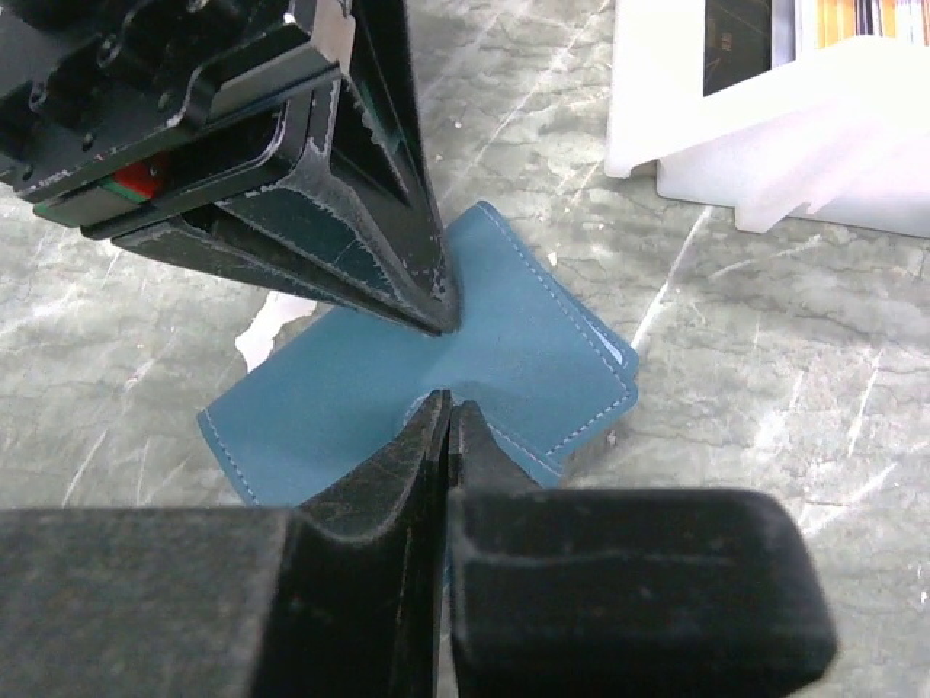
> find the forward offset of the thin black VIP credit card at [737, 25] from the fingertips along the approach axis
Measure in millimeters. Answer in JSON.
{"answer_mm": 148}
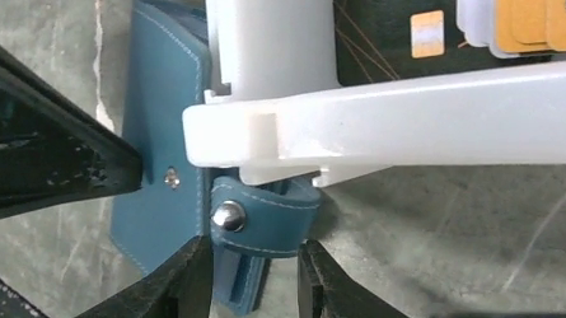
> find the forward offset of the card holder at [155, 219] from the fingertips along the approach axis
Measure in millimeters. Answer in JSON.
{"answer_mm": 29}
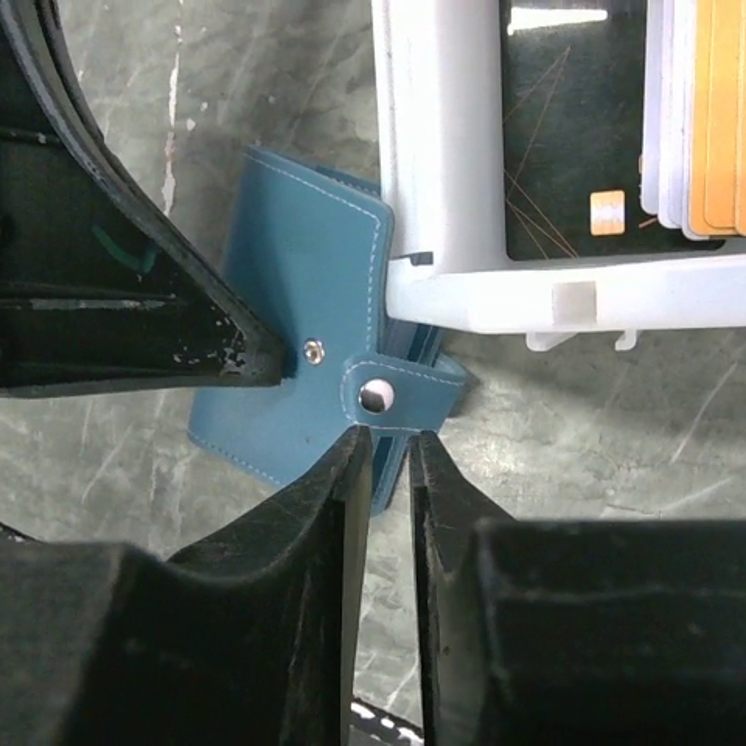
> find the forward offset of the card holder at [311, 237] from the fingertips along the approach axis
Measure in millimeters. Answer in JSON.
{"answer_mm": 56}
